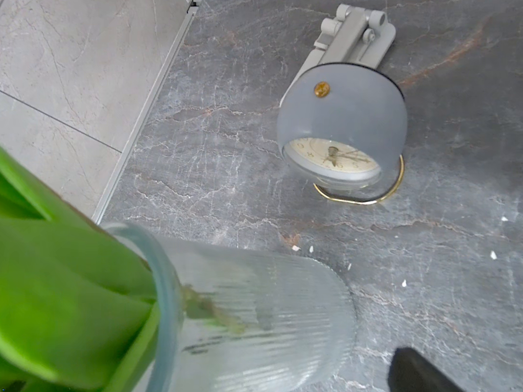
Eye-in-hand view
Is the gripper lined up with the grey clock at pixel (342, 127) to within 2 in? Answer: No.
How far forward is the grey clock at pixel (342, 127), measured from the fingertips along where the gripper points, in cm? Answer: Around 11.9 cm.
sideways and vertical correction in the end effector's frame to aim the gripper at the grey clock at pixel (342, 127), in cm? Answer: Right: 6.0 cm, up: 2.8 cm.
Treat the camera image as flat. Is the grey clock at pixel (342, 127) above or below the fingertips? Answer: Above.
